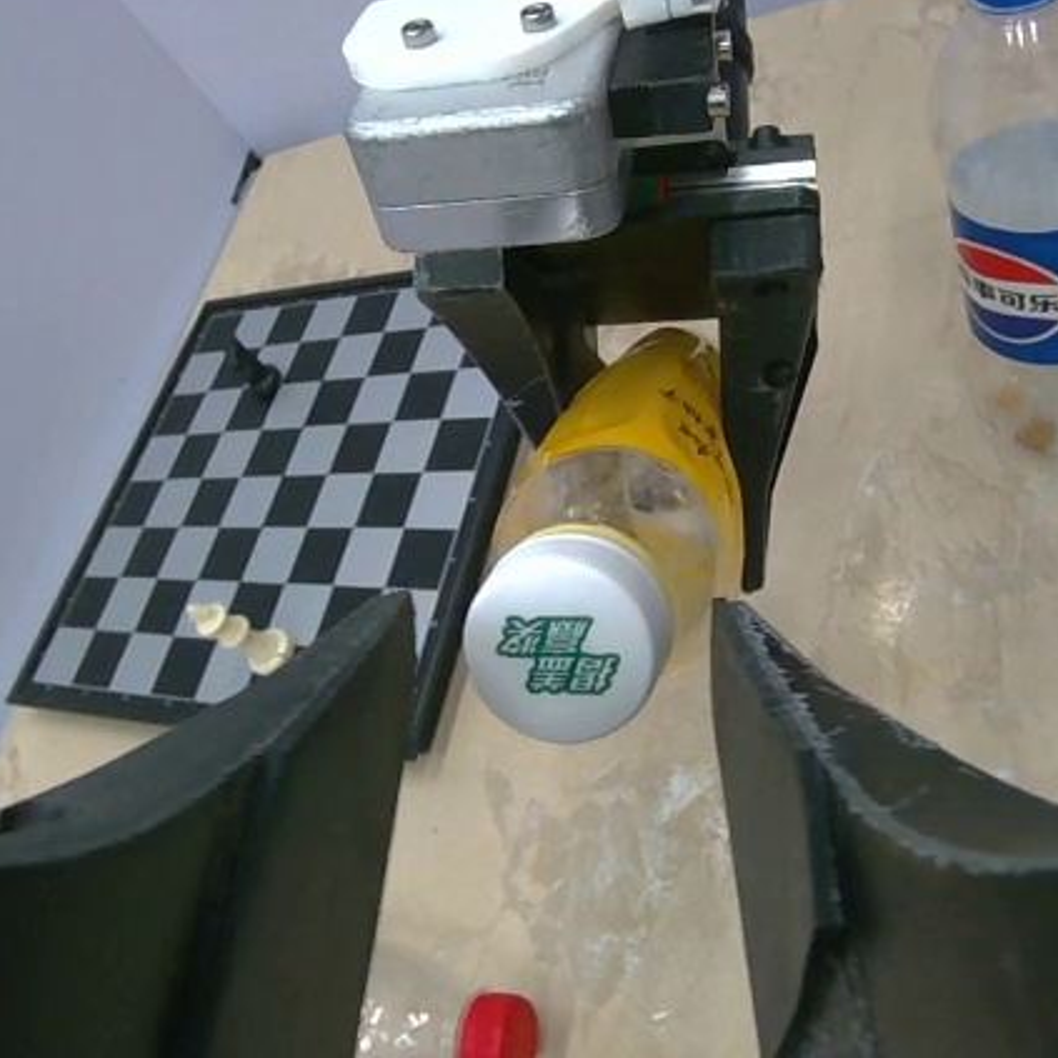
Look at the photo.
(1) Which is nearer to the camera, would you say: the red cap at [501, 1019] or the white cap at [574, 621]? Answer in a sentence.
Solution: Between the white cap at [574, 621] and the red cap at [501, 1019], the nearer to the camera turns out to be the white cap.
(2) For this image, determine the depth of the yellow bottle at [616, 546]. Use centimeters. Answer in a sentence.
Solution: The camera sees the yellow bottle at [616, 546] at a depth of 15.2 centimeters.
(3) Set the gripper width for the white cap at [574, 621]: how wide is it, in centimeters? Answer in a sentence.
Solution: To grasp the white cap at [574, 621], the gripper must open about 3.0 centimeters.
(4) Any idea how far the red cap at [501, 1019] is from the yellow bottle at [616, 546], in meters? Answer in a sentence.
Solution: The yellow bottle at [616, 546] lies at a distance from the red cap at [501, 1019] of about 0.287 meters.
